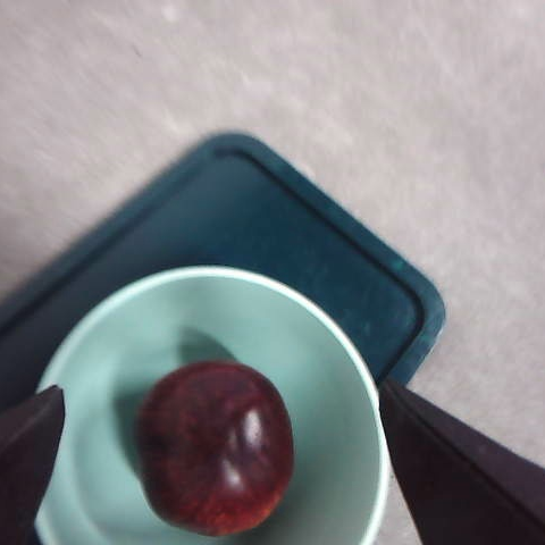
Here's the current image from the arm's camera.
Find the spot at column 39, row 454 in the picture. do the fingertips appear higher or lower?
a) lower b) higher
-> b) higher
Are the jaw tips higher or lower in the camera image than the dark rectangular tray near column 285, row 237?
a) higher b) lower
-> b) lower
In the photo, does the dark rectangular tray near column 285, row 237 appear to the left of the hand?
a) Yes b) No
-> b) No
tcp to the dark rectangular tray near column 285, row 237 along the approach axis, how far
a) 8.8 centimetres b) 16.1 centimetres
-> b) 16.1 centimetres
